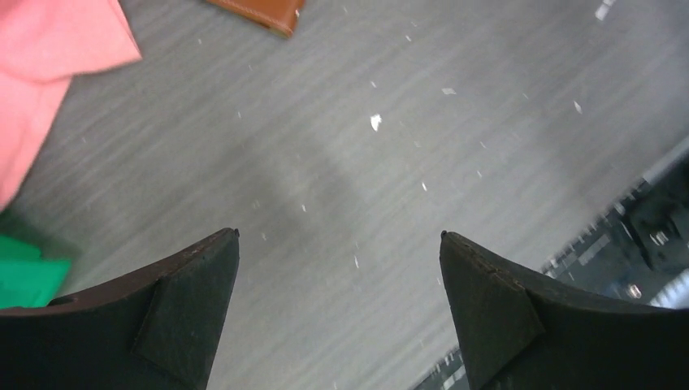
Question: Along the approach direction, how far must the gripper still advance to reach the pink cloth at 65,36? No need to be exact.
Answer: 12 centimetres.

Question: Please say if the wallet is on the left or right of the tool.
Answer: Left.

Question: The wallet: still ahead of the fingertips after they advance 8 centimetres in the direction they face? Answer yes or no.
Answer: Yes.

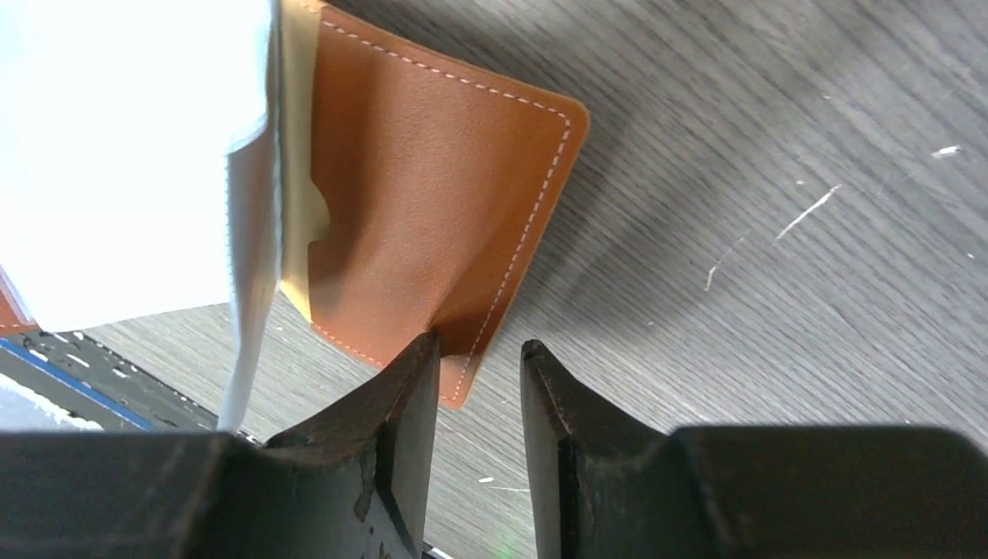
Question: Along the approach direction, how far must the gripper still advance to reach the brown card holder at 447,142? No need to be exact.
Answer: 2 centimetres.

